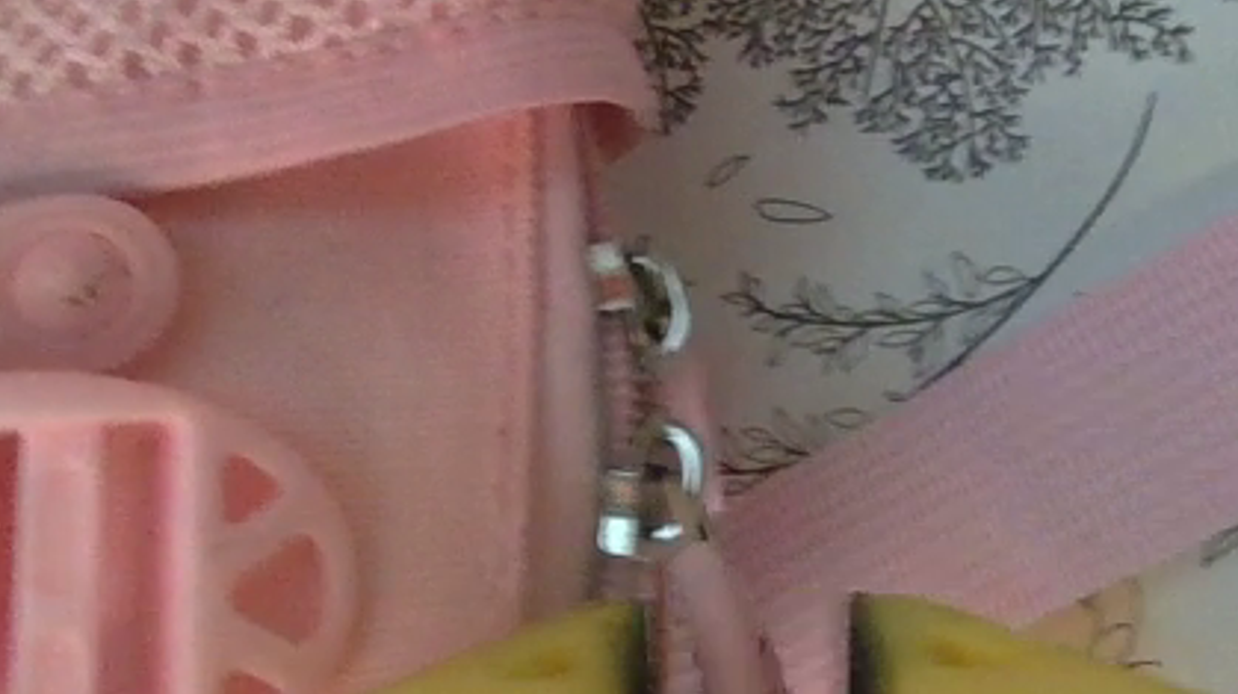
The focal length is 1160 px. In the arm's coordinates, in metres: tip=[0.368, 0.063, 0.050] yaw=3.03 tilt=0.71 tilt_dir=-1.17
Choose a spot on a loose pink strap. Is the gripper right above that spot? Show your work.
Loose pink strap: at (1201, 367)
Spot straight below the gripper: (780, 638)
Gap right in the image ≈ 0.035 m
Gap up in the image ≈ 0.023 m
Image right, in the arm's axes = (cos(yaw), sin(yaw)) = (cos(3.03), sin(3.03)) = (-0.994, 0.111)
Image up, in the arm's axes = (-sin(yaw), cos(yaw)) = (-0.111, -0.994)
Move = gap right × image right + gap up × image up = 0.035 × (-0.994, 0.111) + 0.023 × (-0.111, -0.994) = (-0.037, -0.019) m
Goal = tip + move = (0.368, 0.063) + (-0.037, -0.019) = (0.331, 0.044) m
Distance to move = √((-0.037)² + (-0.019)²) = 0.042 m
Lined up (within 0.02 m)? 0.042 ≥ 0.02, so no
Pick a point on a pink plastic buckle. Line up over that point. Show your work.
Pink plastic buckle: at (48, 600)
Spot straight below the gripper: (780, 638)
Gap right in the image ≈ -0.038 m
Gap up in the image ≈ 0.007 m
Image right, in the arm's axes = (cos(yaw), sin(yaw)) = (cos(3.03), sin(3.03)) = (-0.994, 0.111)
Image up, in the arm's axes = (-sin(yaw), cos(yaw)) = (-0.111, -0.994)
Move = gap right × image right + gap up × image up = -0.038 × (-0.994, 0.111) + 0.007 × (-0.111, -0.994) = (0.037, -0.011) m
Goal = tip + move = (0.368, 0.063) + (0.037, -0.011) = (0.405, 0.052) m
Distance to move = √(0.037² + (-0.011)²) = 0.039 m
Already lined up (within 0.02 m)? 0.039 ≥ 0.02, so no
